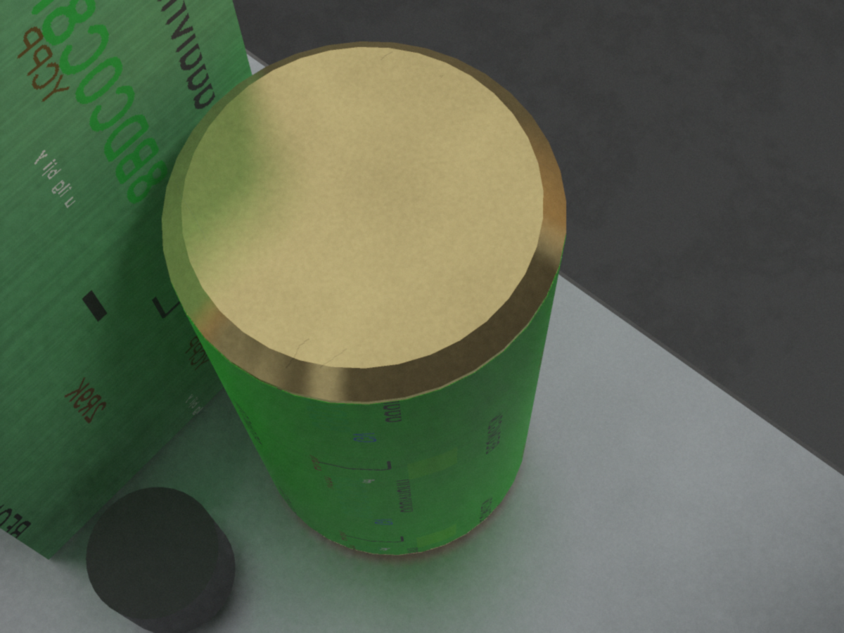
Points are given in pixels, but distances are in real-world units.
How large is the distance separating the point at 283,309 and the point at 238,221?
0.017m

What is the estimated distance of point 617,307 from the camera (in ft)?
3.325

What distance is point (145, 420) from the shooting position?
0.936 ft

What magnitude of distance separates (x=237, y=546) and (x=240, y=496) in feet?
0.041

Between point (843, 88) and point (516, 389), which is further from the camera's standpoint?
point (843, 88)

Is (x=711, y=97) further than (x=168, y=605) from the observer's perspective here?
Yes

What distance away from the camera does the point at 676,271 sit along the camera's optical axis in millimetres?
1025

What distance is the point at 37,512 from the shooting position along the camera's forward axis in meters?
0.272

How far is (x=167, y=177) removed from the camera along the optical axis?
22.3cm

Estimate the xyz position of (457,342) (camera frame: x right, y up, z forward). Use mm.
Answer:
(5, -4, 183)

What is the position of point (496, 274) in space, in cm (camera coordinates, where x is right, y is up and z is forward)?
(1.2, 0.6, 18.7)

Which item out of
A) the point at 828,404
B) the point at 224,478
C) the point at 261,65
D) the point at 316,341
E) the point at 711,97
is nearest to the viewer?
the point at 316,341

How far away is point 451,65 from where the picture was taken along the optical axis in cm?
20.3

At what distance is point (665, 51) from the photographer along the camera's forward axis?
111.1 centimetres

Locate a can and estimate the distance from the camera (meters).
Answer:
[373,283], 0.187 meters

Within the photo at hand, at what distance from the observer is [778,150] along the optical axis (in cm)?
106.8

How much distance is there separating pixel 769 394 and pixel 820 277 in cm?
11.7

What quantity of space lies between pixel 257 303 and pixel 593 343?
0.145 m
